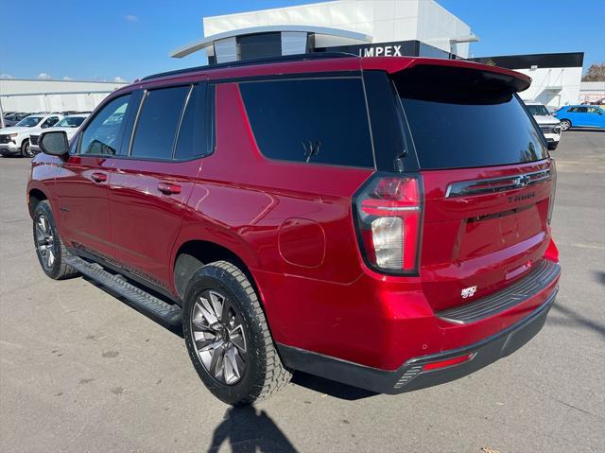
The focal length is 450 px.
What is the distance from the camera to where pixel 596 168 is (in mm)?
13867

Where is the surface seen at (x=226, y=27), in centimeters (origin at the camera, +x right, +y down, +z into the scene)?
(-492, -1282, 2898)

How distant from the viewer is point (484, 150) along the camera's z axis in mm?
2369

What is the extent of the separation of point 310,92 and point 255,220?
76 centimetres

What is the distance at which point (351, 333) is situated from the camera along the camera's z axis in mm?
2137

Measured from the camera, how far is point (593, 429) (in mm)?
2537

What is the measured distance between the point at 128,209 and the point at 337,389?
6.67 ft

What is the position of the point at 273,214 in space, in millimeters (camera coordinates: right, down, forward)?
(-150, -64, 2332)

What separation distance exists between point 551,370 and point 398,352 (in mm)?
1744

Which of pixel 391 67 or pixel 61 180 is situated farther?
pixel 61 180

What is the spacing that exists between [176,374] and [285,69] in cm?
219

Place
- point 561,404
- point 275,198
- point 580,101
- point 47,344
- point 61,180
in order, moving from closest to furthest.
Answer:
point 275,198
point 561,404
point 47,344
point 61,180
point 580,101

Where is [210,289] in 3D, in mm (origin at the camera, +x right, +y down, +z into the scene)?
(-574, 394, 2795)

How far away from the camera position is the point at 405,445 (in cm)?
246

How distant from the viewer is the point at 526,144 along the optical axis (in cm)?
273

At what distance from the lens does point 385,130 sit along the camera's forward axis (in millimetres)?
2074

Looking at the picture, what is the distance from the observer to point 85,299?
14.8ft

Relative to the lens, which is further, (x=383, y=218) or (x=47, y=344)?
(x=47, y=344)

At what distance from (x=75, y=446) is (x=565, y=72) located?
165ft

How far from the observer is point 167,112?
131 inches

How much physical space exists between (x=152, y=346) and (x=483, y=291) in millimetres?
2533

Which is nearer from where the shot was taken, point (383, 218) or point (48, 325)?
point (383, 218)

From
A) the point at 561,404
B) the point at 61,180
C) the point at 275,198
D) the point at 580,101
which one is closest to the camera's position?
the point at 275,198
